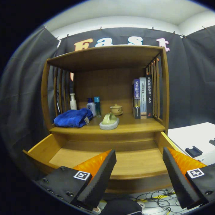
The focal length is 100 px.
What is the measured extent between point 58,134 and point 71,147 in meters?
0.104

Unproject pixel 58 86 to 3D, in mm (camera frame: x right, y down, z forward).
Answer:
(-319, -145, 556)

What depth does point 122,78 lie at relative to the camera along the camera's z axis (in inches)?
27.64

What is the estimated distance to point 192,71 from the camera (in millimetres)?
873

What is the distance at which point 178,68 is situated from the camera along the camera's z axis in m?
0.936

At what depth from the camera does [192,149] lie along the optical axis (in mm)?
274

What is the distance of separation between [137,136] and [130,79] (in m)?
0.469

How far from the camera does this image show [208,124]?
49.5cm

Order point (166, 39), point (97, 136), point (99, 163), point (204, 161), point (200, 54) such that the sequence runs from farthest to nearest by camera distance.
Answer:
point (166, 39) > point (200, 54) > point (97, 136) > point (204, 161) > point (99, 163)

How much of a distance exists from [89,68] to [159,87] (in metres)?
0.492

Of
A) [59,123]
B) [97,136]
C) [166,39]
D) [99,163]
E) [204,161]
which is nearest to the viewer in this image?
[99,163]

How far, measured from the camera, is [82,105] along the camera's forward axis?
789 millimetres

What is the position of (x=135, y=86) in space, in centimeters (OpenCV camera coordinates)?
(14.6, -13.2, 51.3)

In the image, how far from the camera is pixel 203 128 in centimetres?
45.4

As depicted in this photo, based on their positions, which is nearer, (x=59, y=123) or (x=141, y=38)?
(x=59, y=123)

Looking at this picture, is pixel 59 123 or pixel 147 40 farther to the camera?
pixel 147 40

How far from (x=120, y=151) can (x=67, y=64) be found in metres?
0.611

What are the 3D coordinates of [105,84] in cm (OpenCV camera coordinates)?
(-1.8, -19.3, 73.0)

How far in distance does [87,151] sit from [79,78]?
607mm

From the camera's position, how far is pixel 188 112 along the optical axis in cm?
97.3

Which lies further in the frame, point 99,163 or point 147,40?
point 147,40

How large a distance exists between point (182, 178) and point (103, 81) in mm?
754

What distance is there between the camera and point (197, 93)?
0.827 meters
